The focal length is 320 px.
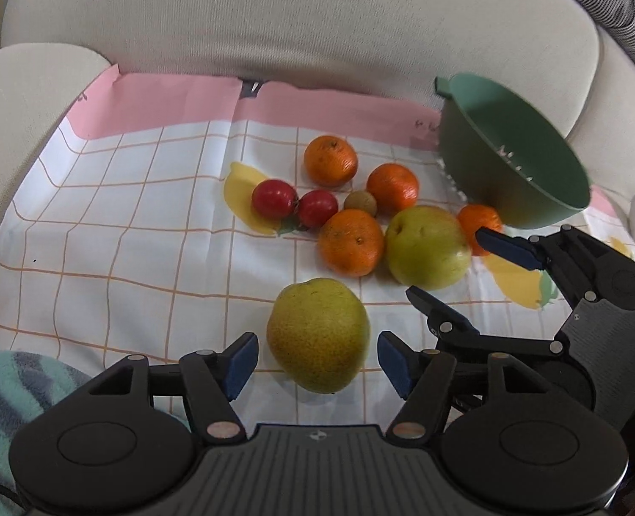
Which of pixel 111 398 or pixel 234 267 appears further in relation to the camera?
pixel 234 267

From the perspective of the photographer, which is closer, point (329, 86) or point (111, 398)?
point (111, 398)

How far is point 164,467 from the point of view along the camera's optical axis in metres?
0.045

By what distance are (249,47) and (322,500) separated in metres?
0.414

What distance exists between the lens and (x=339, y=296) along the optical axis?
0.581 ft

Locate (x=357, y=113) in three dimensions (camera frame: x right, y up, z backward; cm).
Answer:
(4.5, 16.2, -32.5)

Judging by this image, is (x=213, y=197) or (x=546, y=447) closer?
(x=546, y=447)

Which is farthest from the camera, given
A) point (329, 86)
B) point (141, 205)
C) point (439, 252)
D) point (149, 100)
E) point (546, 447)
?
point (329, 86)

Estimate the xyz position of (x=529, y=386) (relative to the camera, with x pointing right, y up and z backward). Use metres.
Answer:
(0.062, -0.037, -0.071)

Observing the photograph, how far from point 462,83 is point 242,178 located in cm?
25.8

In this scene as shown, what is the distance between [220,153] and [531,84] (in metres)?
0.459

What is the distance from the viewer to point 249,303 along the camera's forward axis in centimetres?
21.1

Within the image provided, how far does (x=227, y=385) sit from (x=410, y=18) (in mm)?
417

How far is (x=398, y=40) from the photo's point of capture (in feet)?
1.038

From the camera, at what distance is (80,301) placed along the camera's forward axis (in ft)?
0.579

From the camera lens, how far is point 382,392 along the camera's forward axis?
212 mm

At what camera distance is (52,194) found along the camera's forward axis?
8.41 inches

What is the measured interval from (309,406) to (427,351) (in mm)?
121

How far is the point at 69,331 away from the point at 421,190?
1.067ft

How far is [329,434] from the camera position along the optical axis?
0.060 meters

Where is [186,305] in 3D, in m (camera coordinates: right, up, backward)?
(-0.088, -0.032, -0.198)

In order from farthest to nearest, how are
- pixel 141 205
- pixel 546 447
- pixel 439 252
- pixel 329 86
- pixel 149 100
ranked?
pixel 329 86, pixel 149 100, pixel 141 205, pixel 439 252, pixel 546 447

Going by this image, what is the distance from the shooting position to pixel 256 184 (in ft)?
0.819
